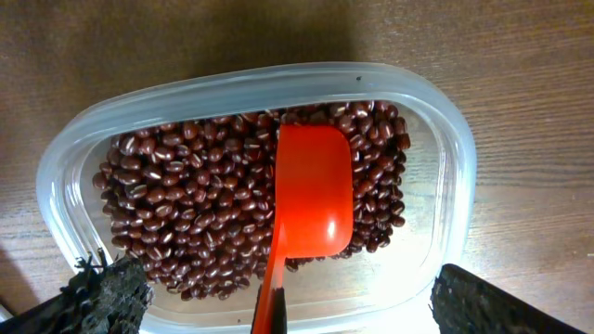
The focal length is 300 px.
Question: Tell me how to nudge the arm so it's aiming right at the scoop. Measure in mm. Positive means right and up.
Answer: [7, 3]

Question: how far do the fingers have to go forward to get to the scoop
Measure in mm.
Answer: 19

